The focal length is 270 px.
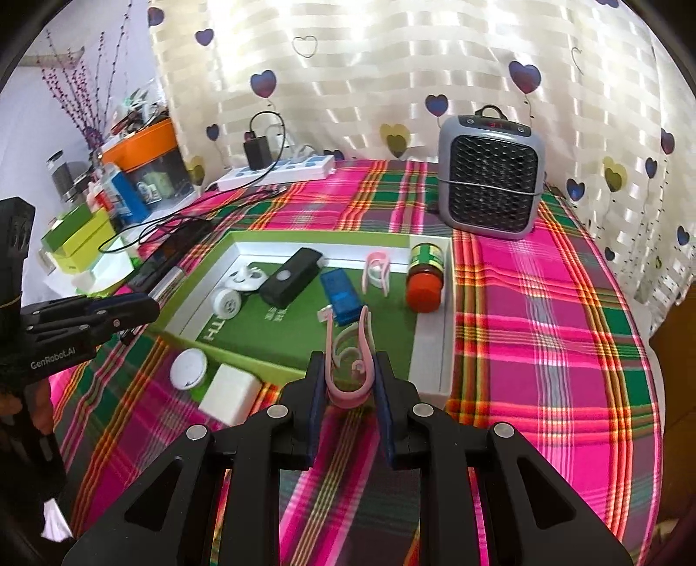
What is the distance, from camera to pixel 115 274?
0.299 m

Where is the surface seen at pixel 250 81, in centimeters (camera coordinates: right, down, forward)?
(-20.3, -44.8, 41.4)

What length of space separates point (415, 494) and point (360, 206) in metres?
0.332

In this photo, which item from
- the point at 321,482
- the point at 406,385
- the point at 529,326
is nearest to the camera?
the point at 406,385

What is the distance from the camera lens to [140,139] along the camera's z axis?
1.242 feet

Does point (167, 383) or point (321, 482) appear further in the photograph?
point (167, 383)

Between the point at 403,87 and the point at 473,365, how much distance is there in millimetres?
464

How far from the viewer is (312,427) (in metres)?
0.076

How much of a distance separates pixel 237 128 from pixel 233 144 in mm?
48

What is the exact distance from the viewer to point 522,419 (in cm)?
13.3

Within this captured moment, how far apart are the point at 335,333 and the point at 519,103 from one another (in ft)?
1.668

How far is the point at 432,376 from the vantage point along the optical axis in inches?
6.64

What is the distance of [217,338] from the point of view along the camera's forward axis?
216mm

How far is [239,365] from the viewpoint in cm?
16.9

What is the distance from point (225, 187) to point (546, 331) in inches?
23.36

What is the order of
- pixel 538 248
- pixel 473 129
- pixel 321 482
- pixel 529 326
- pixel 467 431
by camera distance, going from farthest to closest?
pixel 538 248
pixel 473 129
pixel 529 326
pixel 321 482
pixel 467 431

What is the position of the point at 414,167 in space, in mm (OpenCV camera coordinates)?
(129, -234, 453)

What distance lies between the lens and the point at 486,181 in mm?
227

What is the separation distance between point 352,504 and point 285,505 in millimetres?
40

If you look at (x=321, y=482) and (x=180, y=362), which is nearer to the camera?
(x=321, y=482)

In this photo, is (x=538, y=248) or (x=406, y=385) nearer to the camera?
(x=406, y=385)

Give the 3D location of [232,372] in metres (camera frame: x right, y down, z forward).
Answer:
(-0.078, 0.056, 0.169)

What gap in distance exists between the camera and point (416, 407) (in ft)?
0.256
